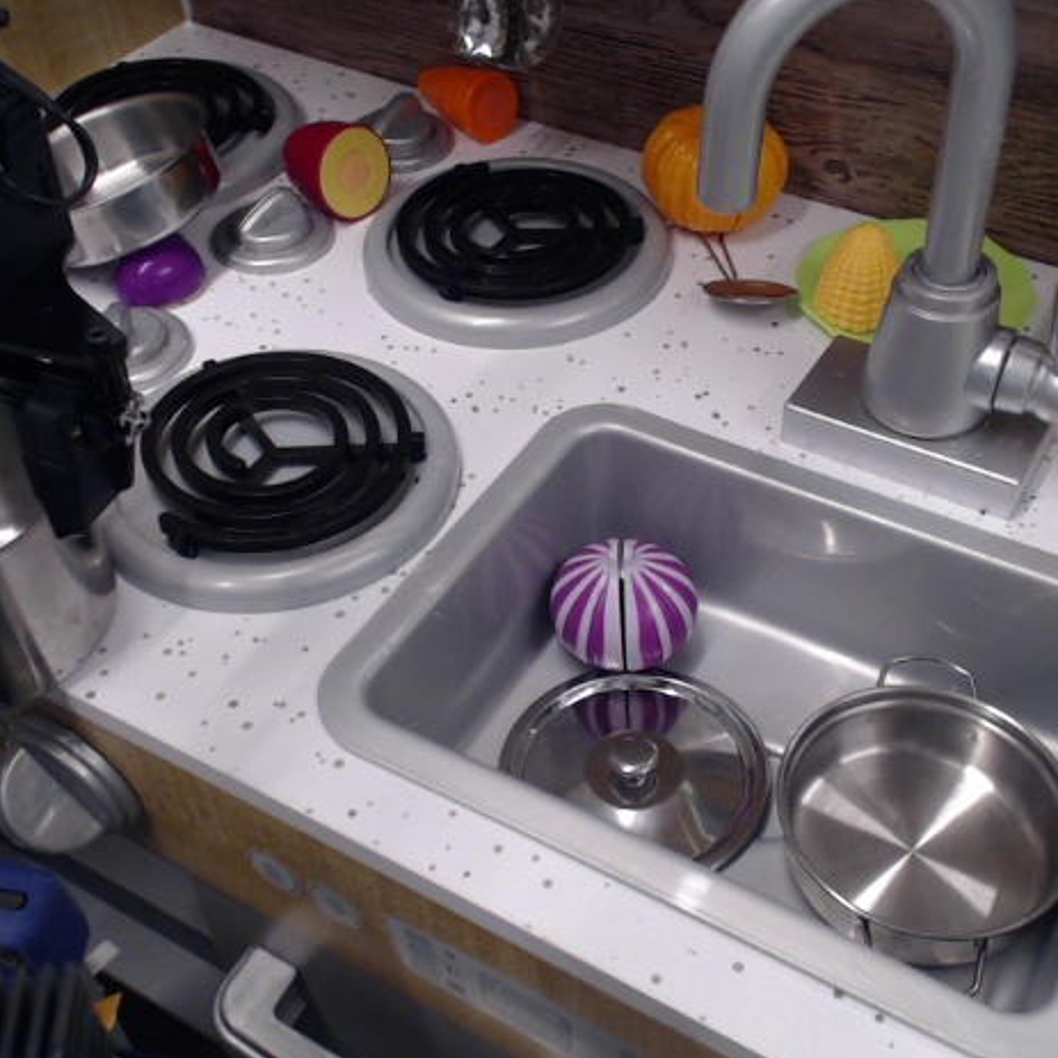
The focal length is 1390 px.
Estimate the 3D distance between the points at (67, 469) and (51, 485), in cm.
1.2
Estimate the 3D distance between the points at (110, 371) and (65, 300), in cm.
2.3
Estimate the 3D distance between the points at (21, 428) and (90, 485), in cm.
3.3
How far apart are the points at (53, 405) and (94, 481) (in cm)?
4.1
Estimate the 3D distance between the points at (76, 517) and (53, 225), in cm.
7.5
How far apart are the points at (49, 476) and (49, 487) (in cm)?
0.6
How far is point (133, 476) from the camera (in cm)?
38.3
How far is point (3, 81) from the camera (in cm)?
32.5
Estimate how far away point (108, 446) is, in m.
0.374
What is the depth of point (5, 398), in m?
0.354
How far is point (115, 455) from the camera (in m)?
0.378
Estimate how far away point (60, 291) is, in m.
0.342
